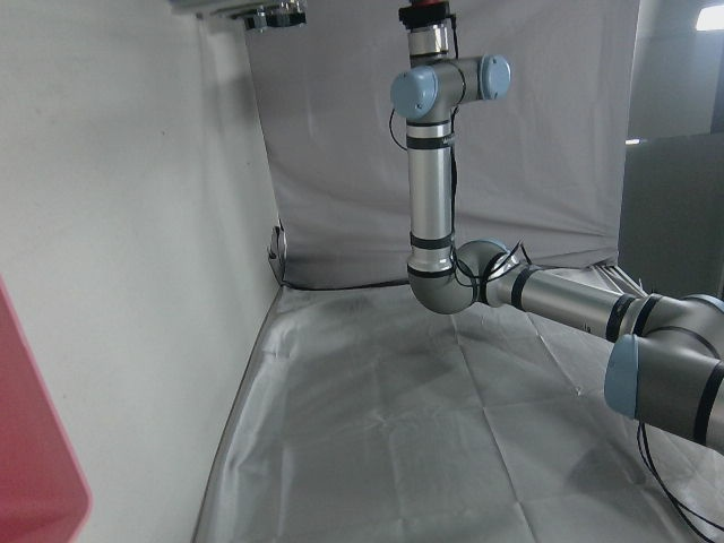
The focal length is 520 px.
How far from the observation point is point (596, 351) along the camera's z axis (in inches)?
36.43

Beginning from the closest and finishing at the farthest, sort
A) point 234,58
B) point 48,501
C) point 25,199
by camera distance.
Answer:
point 48,501, point 25,199, point 234,58

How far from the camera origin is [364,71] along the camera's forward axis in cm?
120.7

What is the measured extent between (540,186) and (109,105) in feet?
3.35

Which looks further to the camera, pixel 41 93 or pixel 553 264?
pixel 553 264

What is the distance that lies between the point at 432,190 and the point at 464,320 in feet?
0.93

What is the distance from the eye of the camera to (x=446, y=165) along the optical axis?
0.86m

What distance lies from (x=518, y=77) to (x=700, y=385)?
0.85 m

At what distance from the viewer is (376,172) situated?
1293 millimetres

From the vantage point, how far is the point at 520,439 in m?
0.77

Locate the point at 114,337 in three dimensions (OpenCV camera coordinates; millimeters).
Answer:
(-256, 68, 536)

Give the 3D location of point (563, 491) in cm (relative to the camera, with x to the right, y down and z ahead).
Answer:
(26.4, 29.0, 68.7)

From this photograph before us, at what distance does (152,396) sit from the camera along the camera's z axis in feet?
2.02

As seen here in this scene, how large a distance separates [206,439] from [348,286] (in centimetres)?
60.5

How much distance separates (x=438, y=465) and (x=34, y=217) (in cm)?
57.7

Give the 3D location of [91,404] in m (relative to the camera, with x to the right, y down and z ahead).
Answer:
(-0.256, 0.125, 0.489)

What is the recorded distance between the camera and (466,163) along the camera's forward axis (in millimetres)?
1264

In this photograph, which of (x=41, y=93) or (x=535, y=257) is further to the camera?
(x=535, y=257)

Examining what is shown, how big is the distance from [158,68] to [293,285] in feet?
2.24

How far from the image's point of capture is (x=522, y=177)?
1284 mm

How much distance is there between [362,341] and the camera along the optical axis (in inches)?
38.27

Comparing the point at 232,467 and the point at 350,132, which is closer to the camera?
the point at 232,467

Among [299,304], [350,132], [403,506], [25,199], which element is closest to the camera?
[25,199]
